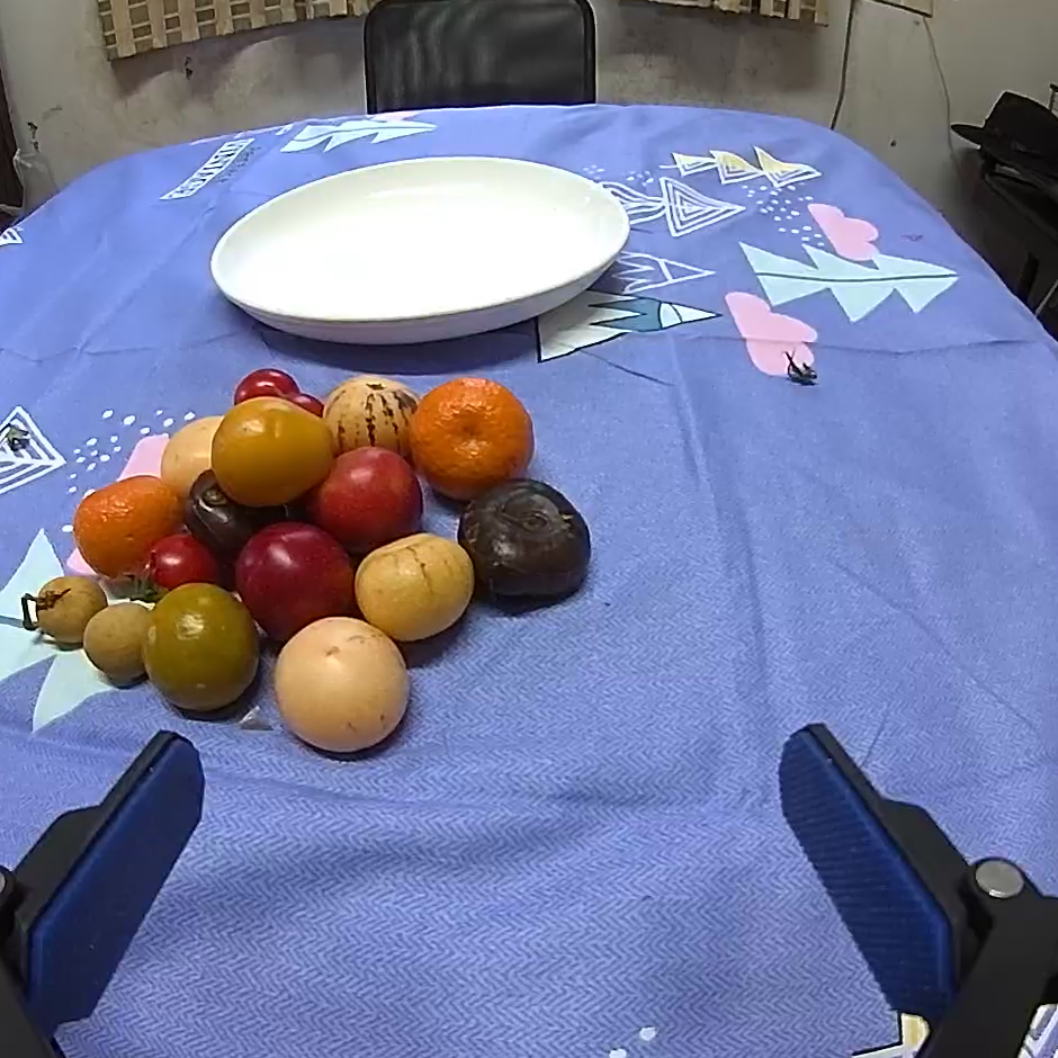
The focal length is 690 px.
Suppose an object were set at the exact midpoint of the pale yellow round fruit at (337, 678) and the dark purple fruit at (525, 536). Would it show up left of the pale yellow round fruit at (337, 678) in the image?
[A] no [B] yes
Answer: A
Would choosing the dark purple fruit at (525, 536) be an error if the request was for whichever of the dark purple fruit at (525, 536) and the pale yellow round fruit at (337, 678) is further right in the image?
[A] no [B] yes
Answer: A
